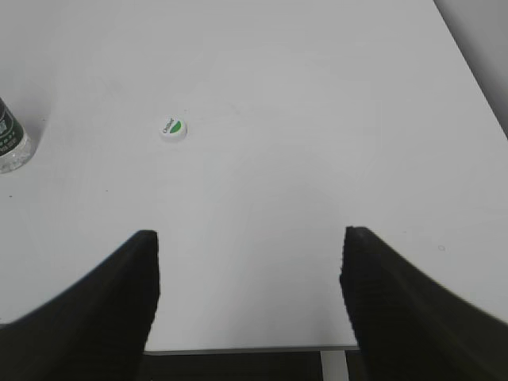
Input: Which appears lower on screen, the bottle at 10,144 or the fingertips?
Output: The fingertips
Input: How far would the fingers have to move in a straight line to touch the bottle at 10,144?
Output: About 39.2 centimeters
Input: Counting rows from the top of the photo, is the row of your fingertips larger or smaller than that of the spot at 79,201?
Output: Larger
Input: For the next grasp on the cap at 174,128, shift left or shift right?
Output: Left
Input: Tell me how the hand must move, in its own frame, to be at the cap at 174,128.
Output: Left 8.5 centimeters, down 6.5 centimeters, forward 34.4 centimeters
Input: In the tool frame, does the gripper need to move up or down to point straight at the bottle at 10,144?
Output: Down
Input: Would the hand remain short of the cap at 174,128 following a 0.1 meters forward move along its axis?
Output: Yep
